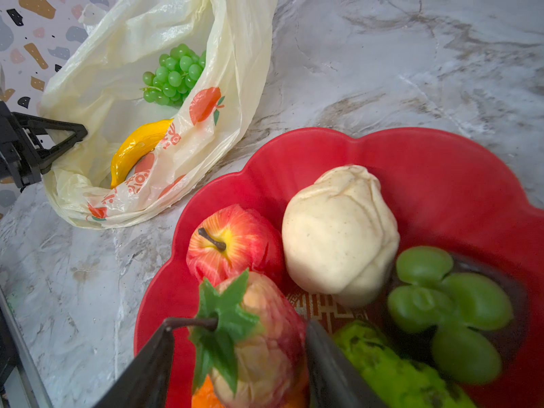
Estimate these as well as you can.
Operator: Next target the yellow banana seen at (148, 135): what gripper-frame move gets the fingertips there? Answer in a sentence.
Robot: I'd say 135 millimeters to the left, 22 millimeters up and 272 millimeters forward.
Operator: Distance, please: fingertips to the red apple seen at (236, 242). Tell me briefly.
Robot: About 54 millimeters.
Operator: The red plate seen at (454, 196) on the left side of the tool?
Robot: no
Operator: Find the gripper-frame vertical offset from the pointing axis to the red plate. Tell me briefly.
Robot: Target offset 31 millimeters up.
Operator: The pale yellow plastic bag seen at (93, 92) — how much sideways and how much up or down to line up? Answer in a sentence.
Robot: The offset is 211 millimeters to the left and 74 millimeters up.
